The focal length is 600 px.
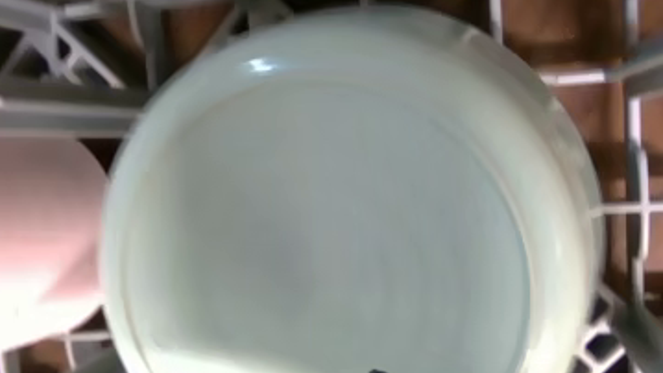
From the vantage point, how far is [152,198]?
0.121 m

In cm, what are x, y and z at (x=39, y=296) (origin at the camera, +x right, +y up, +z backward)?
(-8.3, -3.1, -17.1)

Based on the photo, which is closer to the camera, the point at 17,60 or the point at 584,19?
the point at 584,19

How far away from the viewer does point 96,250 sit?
0.189 meters

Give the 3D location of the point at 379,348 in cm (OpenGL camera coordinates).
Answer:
(1.0, -3.2, -11.7)

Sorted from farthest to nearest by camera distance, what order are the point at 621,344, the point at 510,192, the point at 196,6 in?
the point at 196,6, the point at 621,344, the point at 510,192

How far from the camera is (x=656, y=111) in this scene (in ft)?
0.583

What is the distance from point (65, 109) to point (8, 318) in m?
0.061

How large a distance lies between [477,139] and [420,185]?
0.013 m

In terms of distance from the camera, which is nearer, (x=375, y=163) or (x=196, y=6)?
(x=375, y=163)

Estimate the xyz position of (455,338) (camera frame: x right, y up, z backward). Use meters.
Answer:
(0.024, -0.029, -0.113)

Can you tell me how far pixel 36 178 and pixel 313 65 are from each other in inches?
4.04

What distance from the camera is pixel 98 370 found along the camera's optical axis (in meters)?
0.159

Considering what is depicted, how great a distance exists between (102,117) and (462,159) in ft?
0.344

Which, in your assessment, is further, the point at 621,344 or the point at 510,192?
the point at 621,344

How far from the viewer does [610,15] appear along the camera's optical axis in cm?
17.8

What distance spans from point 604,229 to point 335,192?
0.104 m

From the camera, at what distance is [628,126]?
17.3 cm

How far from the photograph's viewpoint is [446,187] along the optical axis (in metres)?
0.110

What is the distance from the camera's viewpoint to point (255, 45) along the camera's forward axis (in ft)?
0.379

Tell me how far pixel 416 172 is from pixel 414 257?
1.6cm

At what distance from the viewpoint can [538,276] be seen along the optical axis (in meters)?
0.109

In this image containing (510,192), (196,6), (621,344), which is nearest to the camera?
(510,192)
